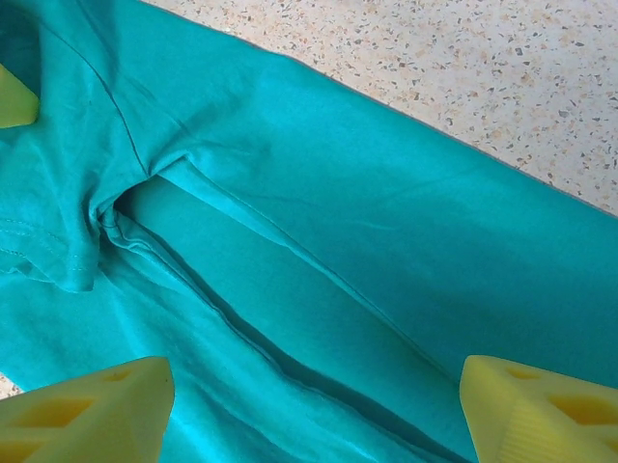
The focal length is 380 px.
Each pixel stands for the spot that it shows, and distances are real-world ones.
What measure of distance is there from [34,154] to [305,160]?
15.4cm

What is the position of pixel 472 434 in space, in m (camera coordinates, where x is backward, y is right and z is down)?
(-0.090, 0.039, 0.048)

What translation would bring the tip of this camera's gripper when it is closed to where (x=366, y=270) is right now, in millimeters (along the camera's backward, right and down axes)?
(-84, 25, -18)

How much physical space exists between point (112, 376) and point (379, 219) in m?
0.13

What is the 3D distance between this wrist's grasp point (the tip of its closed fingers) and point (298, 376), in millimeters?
85

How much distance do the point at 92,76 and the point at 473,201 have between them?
0.22 m

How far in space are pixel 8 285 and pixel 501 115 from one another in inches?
10.96

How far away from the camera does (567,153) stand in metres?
0.18

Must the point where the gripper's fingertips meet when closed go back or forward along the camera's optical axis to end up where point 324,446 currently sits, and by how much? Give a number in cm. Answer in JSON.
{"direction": "forward", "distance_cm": 6.5}

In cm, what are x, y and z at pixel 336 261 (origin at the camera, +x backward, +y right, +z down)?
(-18.0, 1.2, 1.3)

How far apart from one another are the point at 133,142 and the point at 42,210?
0.210ft

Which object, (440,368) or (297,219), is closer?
(440,368)

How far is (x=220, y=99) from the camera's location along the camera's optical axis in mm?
210

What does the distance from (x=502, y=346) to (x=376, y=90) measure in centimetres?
14.0

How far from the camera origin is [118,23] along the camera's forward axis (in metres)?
0.23

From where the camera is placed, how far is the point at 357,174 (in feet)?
0.61

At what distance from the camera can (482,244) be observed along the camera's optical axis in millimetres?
171

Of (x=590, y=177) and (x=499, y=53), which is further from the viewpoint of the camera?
(x=499, y=53)

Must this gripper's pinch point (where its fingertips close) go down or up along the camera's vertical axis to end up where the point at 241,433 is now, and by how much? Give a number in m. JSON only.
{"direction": "down", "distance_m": 0.053}

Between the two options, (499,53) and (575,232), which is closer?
(575,232)

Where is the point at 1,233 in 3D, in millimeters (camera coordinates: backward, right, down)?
(-207, -171, -1)

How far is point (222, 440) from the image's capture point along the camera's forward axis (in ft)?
0.54

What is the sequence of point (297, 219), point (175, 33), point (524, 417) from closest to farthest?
point (524, 417), point (297, 219), point (175, 33)

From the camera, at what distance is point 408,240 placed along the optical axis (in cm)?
17.7

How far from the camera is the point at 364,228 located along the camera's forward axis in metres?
0.18

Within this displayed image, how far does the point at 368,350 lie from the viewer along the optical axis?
0.560ft

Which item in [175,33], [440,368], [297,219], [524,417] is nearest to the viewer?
[524,417]
